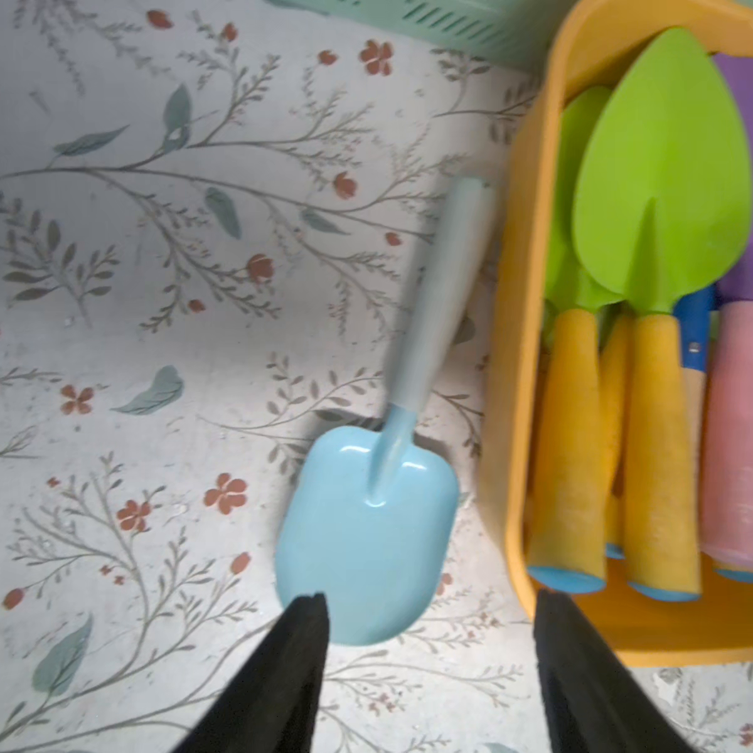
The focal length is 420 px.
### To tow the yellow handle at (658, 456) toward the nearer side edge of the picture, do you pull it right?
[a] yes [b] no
a

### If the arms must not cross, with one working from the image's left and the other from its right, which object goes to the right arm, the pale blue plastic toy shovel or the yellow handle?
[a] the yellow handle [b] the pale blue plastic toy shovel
a

